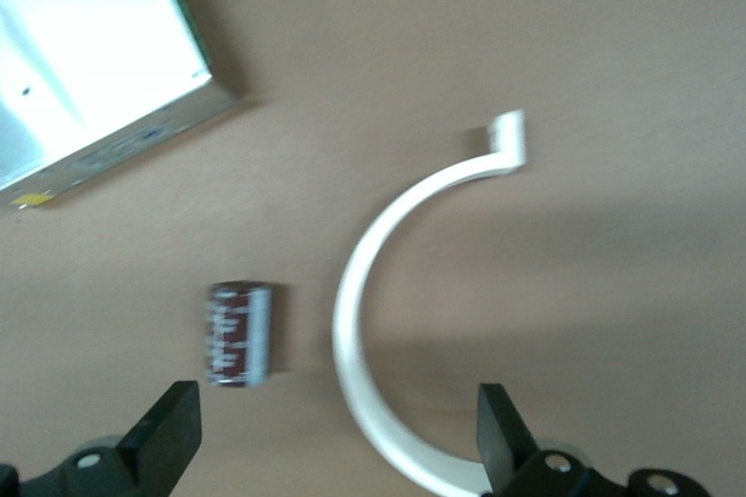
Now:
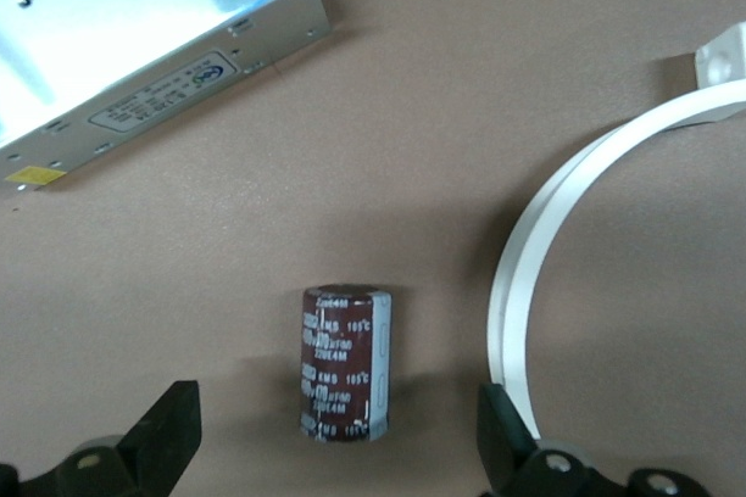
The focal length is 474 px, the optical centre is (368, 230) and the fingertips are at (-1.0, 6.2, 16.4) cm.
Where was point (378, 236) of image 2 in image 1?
[269, 248]
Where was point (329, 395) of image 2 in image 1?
[221, 355]
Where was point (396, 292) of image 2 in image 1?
[281, 287]
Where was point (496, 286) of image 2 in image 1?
[342, 287]
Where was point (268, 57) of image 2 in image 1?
[195, 121]
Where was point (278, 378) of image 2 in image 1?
[197, 345]
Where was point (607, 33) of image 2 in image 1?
[431, 109]
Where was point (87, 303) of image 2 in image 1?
[67, 289]
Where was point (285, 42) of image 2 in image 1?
[205, 112]
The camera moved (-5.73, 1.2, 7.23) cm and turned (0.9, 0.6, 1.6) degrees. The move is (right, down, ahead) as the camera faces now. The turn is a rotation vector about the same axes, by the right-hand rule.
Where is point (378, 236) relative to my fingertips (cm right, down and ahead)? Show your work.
Match in image 1: (269, 248)
Lens distortion: small
Corrected for the turn = (269, 248) rotated by (-0.9, -0.6, -1.6) degrees = (264, 258)
Disparity in x = 264 - 378 = -114 px
Pixels from centre = 264 - 368 = -104 px
Depth = (focal length * move right - pixels from centre * move ahead) / disparity = (474 * (-5.73) - (-104) * 7.23) / (-114) = (-2716.02 - (-751.92)) / (-114) = -1964.1 / (-114) = 17.2 cm
Right of the camera = (x - centre x) * depth / focal length = (378 - 368) * 17.2 / 474 = 0.4 cm
Down from the camera = (y - centre y) * depth / focal length = (236 - 230) * 17.2 / 474 = 0.2 cm
Offset = (right, down, depth) - fingertips = (0.4, 0.2, 17.2) - (-1.0, 6.2, 16.4) = (1.4, -6.0, 0.8) cm
Is that point where the fingertips would close? no
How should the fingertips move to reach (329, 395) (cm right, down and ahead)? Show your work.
Match in image 1: (221, 355)
Lens distortion: small
Corrected for the turn = (221, 355) rotated by (-0.9, -0.6, -1.6) degrees = (219, 368)
Disparity in x = 219 - 329 = -110 px
Pixels from centre = 219 - 368 = -149 px
Depth = (focal length * move right - pixels from centre * move ahead) / disparity = (474 * (-5.73) - (-149) * 7.23) / (-110) = (-2716.02 - (-1077.27)) / (-110) = -1638.75 / (-110) = 14.9 cm
Right of the camera = (x - centre x) * depth / focal length = (329 - 368) * 14.9 / 474 = -1.2 cm
Down from the camera = (y - centre y) * depth / focal length = (395 - 230) * 14.9 / 474 = 5.2 cm
Offset = (right, down, depth) - fingertips = (-1.2, 5.2, 14.9) - (-1.0, 6.2, 16.4) = (-0.2, -1.0, -1.5) cm
Is that point where the fingertips would close? maybe
